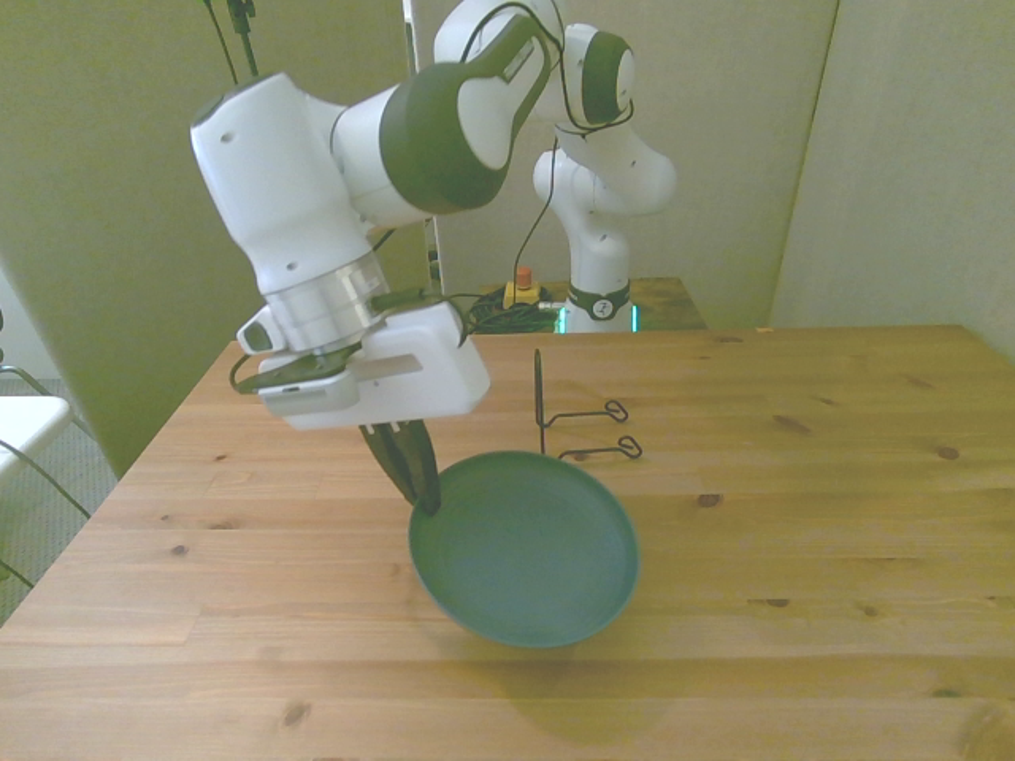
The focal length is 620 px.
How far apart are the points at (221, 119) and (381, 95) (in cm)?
10.7
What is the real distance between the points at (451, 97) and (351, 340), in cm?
17.8
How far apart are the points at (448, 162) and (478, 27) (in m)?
0.218
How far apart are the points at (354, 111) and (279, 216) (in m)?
0.103
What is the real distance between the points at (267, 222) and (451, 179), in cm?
12.4
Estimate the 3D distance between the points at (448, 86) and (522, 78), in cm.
11.7
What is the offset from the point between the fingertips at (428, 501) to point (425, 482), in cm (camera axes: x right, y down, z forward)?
0.0, -2.0, -2.0
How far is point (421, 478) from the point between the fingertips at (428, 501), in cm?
3.6
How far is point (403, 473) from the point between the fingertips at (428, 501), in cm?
3.9
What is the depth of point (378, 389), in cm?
46.7
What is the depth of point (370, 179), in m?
0.445
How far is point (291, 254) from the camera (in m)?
0.414
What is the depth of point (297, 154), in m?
0.399
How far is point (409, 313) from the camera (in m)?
0.428
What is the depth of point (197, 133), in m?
0.398
